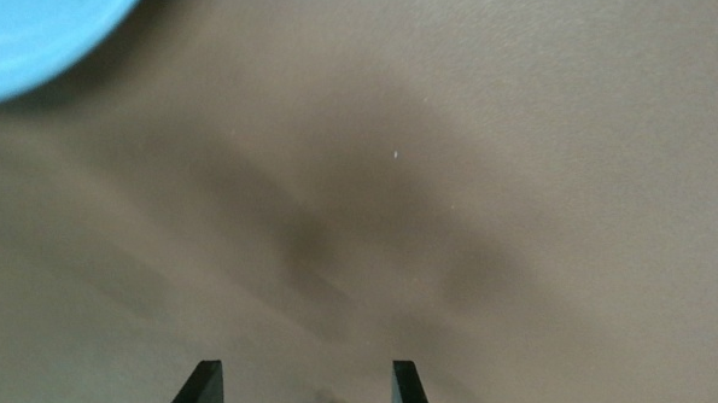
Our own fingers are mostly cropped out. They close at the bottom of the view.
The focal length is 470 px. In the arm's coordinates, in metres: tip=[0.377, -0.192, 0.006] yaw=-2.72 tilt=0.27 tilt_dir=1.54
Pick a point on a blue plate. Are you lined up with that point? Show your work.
Blue plate: at (19, 25)
Spot straight below the gripper: (313, 355)
Gap right in the image: about -0.087 m
Gap up in the image: about 0.120 m
Image right, in the arm's axes = (cos(yaw), sin(yaw)) = (cos(-2.72), sin(-2.72)) = (-0.912, -0.409)
Image up, in the arm's axes = (-sin(yaw), cos(yaw)) = (0.409, -0.912)
Move = gap right * image right + gap up * image up = -0.087 * (-0.912, -0.409) + 0.120 * (0.409, -0.912) = (0.128, -0.074) m
Target = tip + move = (0.377, -0.192) + (0.128, -0.074) = (0.505, -0.266) m
Distance to move = sqrt(0.128^2 + (-0.074)^2) = 0.148 m
Lined up (within 0.02 m)? 0.148 >= 0.02, so no
